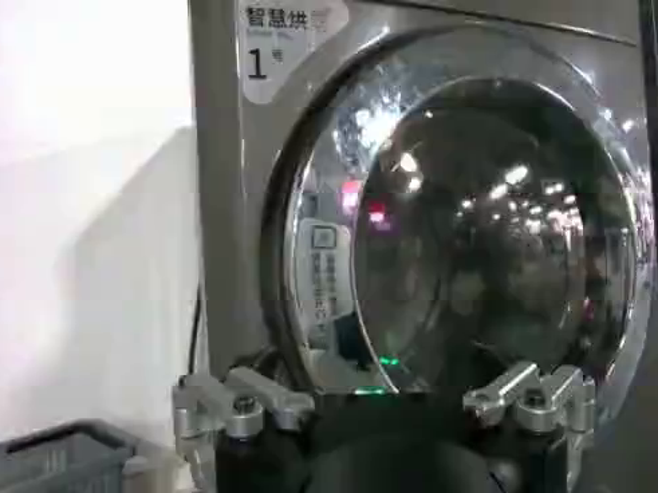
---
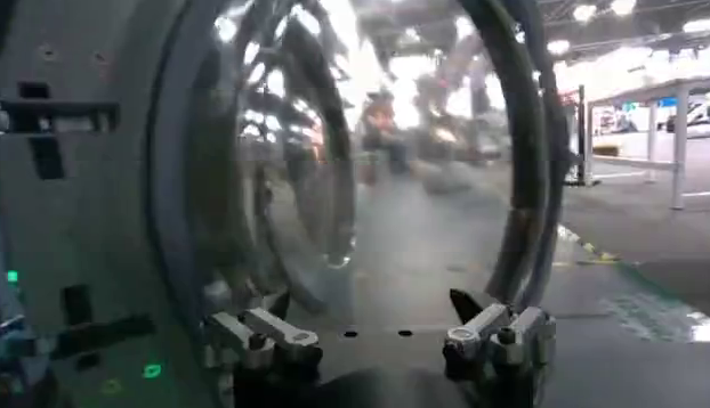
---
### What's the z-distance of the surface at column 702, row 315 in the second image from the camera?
It's roughly 47.5 inches from the lens.

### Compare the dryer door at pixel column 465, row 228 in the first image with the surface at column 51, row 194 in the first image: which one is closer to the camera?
That would be the dryer door at pixel column 465, row 228 in the first image.

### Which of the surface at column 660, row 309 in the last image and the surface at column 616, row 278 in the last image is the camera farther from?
Looks like the surface at column 616, row 278 in the last image.

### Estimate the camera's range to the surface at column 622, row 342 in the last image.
About 42.7 inches.

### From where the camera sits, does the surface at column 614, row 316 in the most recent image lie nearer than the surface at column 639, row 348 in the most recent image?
nope

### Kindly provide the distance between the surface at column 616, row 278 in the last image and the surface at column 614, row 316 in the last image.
~16.0 inches

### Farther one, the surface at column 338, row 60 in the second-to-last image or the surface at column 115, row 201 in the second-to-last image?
The surface at column 115, row 201 in the second-to-last image is the farther one.

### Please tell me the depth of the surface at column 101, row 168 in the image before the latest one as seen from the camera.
About 44.5 inches from the camera.

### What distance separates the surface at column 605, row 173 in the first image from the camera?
Its depth is about 21.7 inches.

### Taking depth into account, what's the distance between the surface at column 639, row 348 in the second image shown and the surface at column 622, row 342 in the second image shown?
Around 1.7 inches.

